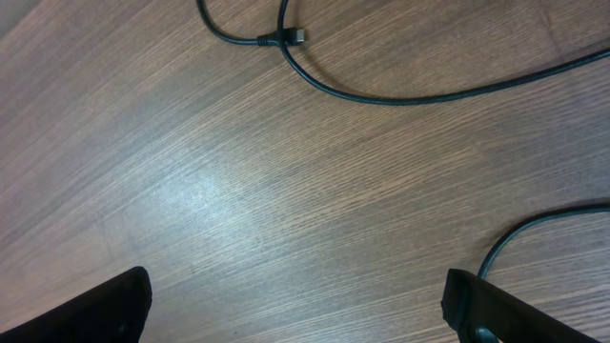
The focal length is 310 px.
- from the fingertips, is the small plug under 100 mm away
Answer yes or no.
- no
